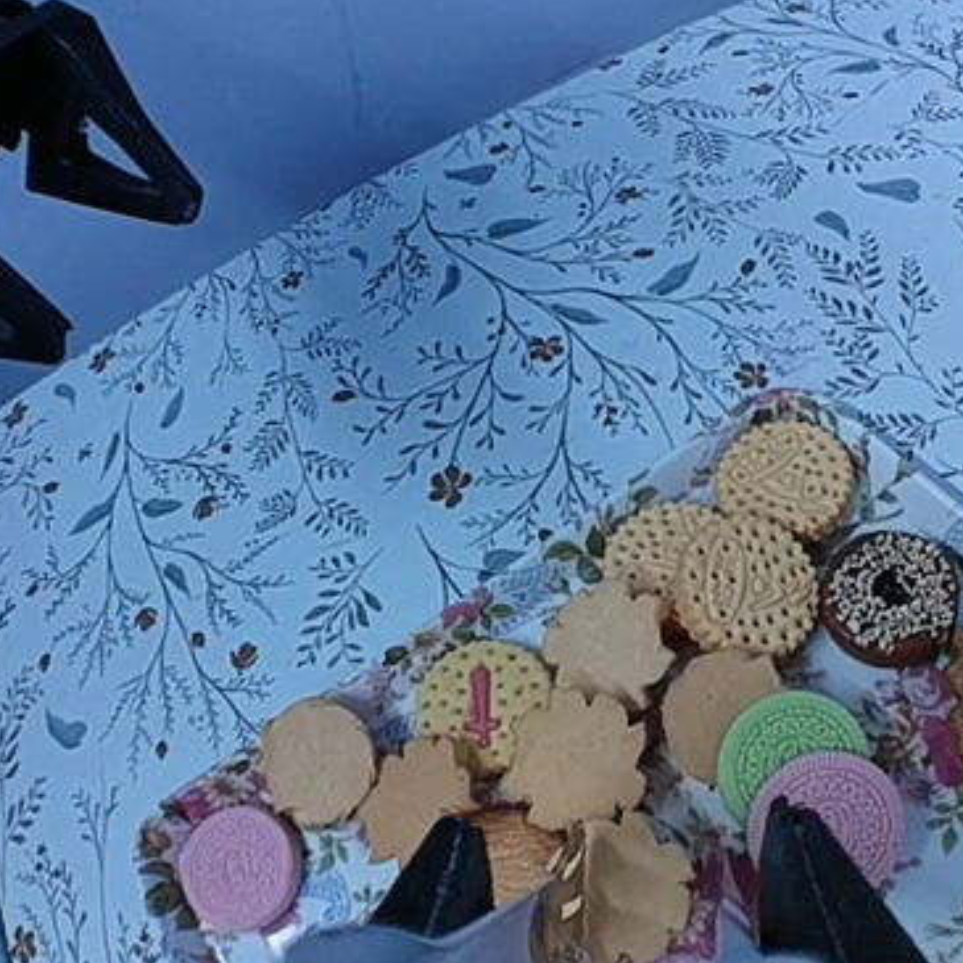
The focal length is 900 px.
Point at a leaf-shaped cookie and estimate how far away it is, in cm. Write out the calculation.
Position in the image: (602, 645)
Opposite edges: (594, 692), (627, 589)
Apparent span = √((627 − 594)² + (692 − 589)²) = 108 px
Physical span ≈ 3.4 cm
Depth = focal length × physical span ÷ apparent span = 900 × 3.4 ÷ 108 = 28.3 cm
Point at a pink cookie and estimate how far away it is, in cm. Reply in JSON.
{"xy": [238, 858], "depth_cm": 24.8}
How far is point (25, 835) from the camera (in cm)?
27.0
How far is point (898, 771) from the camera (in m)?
0.240
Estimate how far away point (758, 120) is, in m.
0.470
